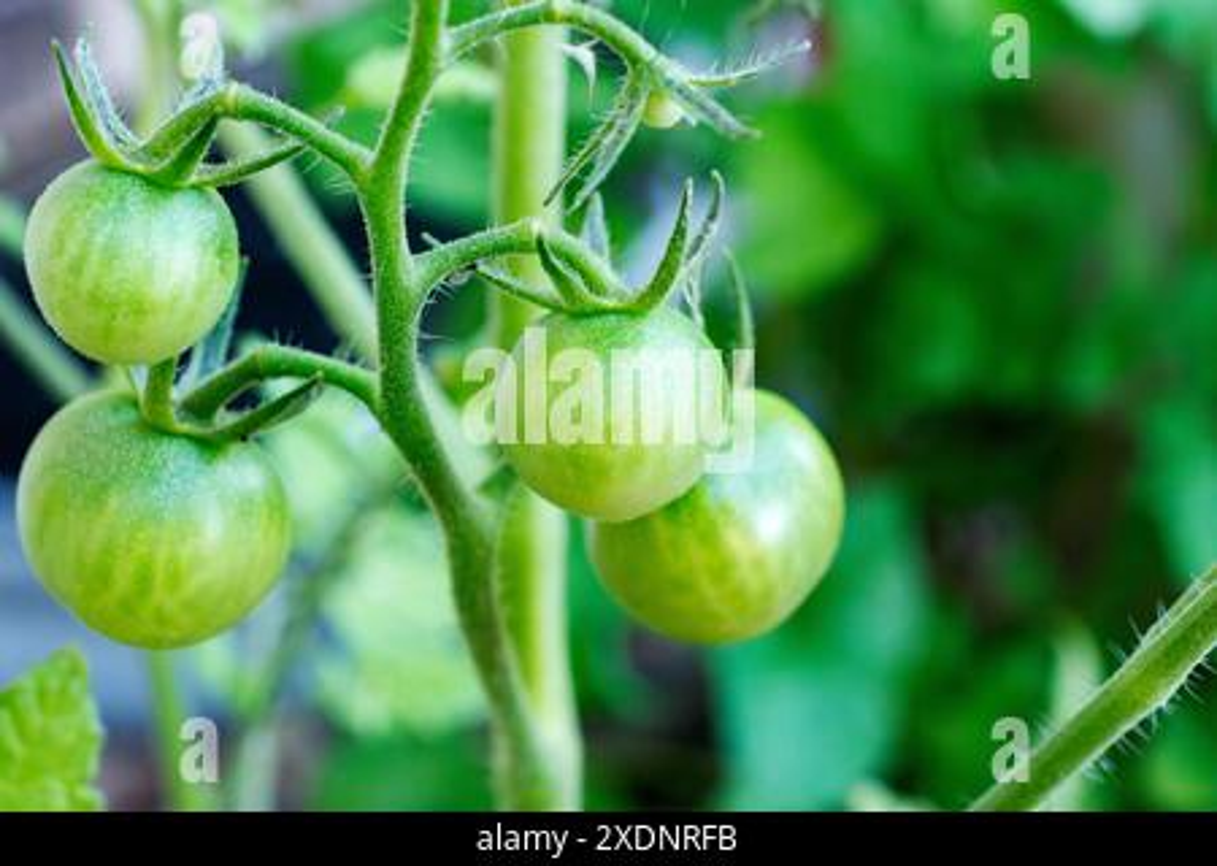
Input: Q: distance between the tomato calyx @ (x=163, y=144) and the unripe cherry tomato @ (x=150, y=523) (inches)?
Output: 1.6 inches
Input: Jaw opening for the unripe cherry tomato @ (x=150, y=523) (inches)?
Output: 1.1 inches
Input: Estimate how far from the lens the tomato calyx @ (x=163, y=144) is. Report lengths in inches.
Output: 11.6 inches
